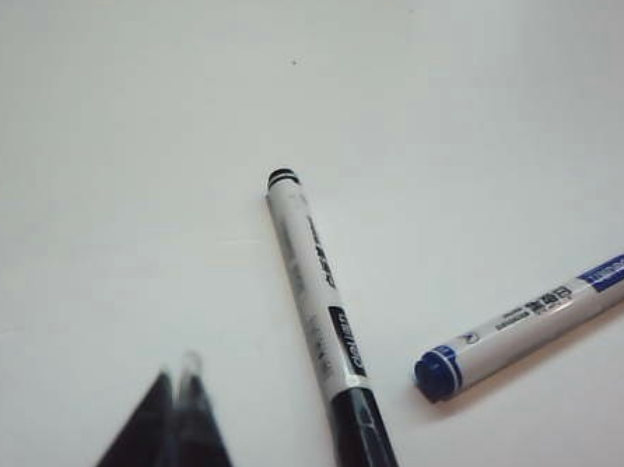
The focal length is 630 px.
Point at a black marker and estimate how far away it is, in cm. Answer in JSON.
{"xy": [364, 452], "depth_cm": 19.0}
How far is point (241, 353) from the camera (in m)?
0.232
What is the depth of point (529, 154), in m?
0.331
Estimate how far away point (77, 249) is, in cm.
27.0
